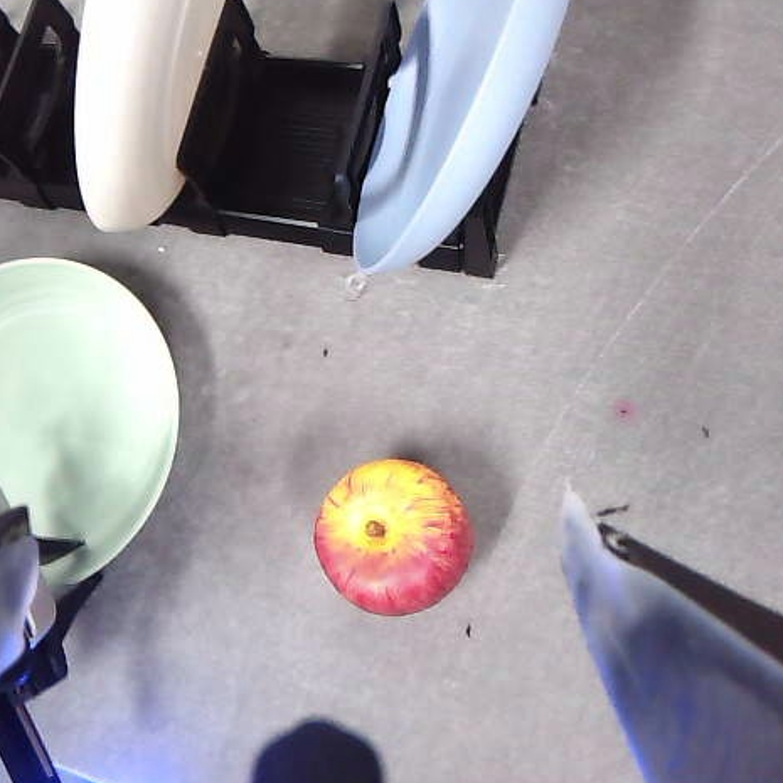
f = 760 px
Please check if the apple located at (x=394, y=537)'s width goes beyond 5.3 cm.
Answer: Yes.
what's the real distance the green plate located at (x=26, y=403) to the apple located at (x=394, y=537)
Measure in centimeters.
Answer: I get 26 cm.
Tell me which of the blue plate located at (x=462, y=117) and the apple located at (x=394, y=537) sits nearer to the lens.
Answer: Should be the blue plate.
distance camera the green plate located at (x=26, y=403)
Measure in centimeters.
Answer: Somewhere near 48 cm.
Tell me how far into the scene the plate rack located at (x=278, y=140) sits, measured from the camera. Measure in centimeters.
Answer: Looks like 47 cm.
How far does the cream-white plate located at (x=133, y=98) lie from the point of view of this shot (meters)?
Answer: 0.32 m from the camera.
